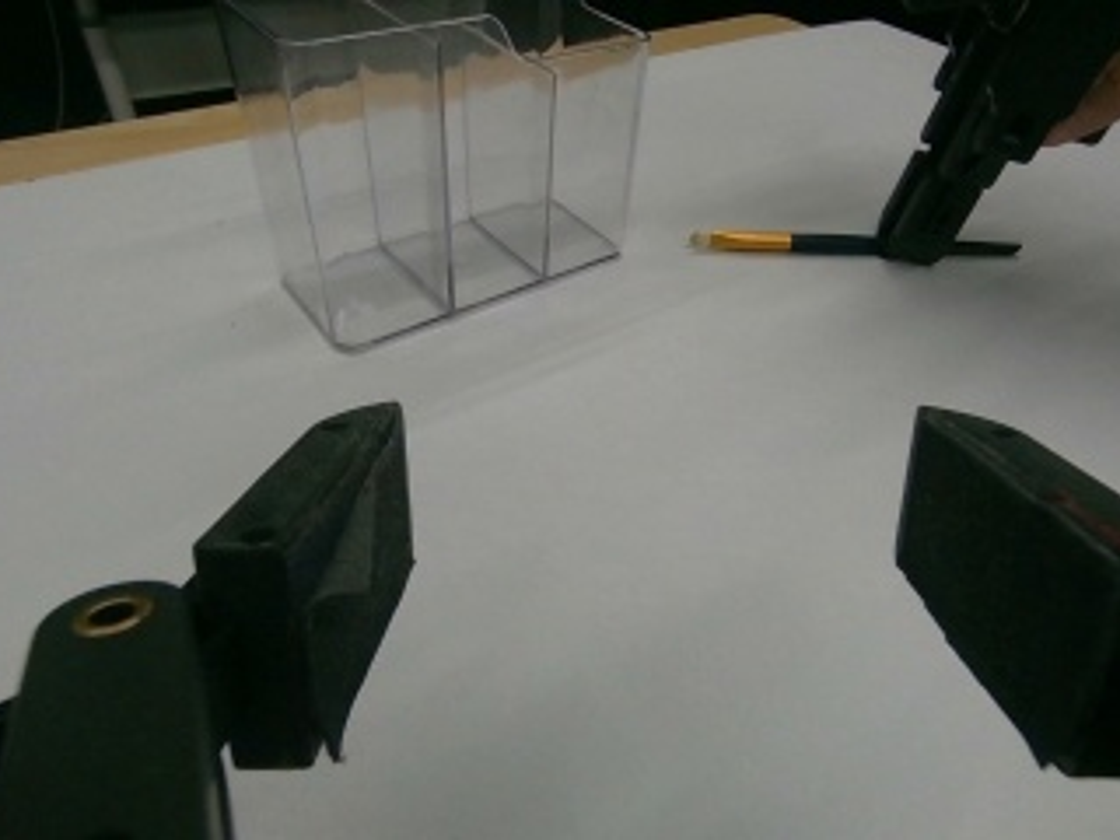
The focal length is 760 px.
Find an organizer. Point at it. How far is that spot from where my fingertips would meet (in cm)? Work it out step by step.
Where the fingertips would meet: pixel (646, 471), depth ≈ 11.4 cm
Organizer: pixel (442, 113), depth ≈ 22.2 cm
Forward = object depth - fingertip depth = 22.2 - 11.4 = 10.8 cm
Right of the fingertips ≈ -5.0 cm
Down from the fingertips ≈ -9.7 cm
Straight-line distance = √(forward² + right² + down²) = √(10.8² + (-5.0)² + (-9.7)²) = 15.4 cm
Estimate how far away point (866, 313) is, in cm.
30.3
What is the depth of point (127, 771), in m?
0.05
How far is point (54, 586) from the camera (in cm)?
18.5
